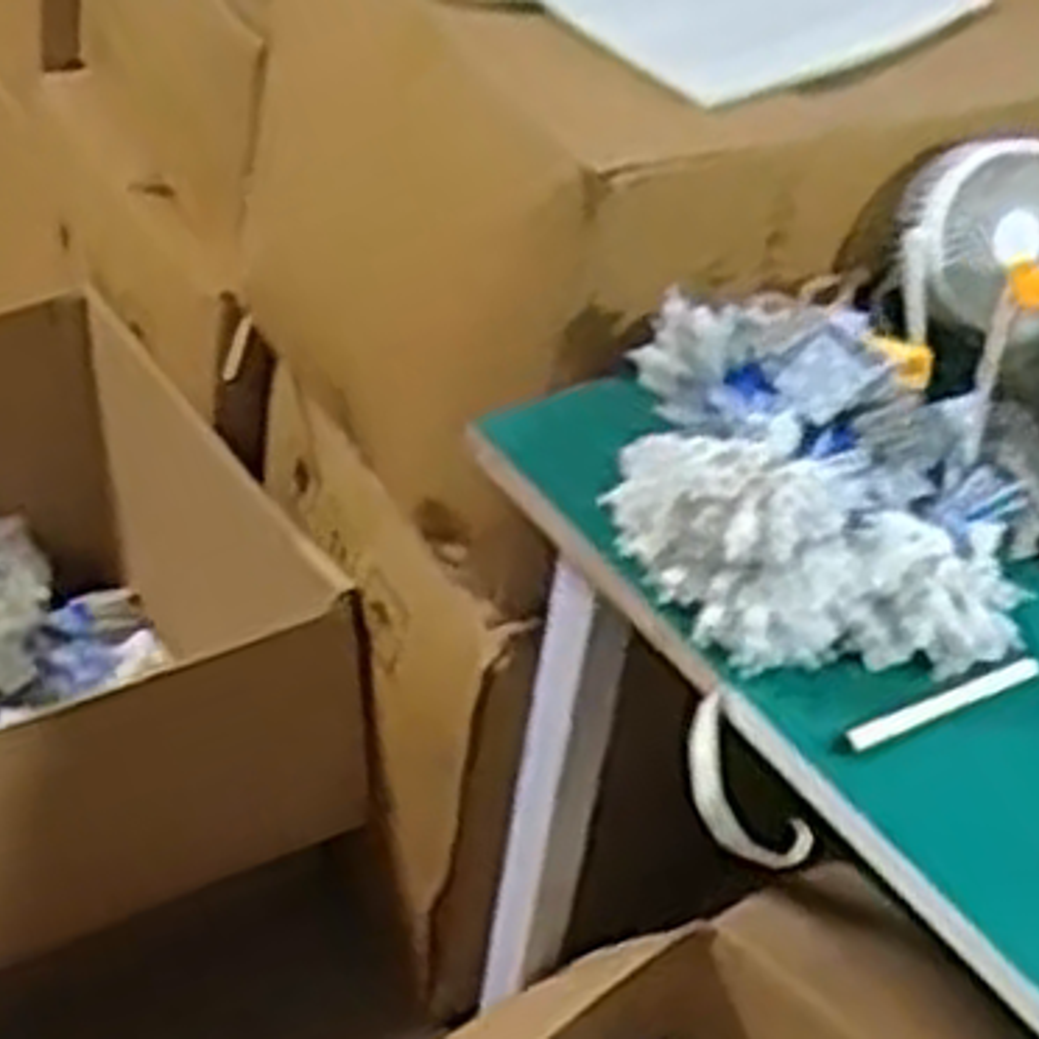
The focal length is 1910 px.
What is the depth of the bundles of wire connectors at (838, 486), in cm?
107.8
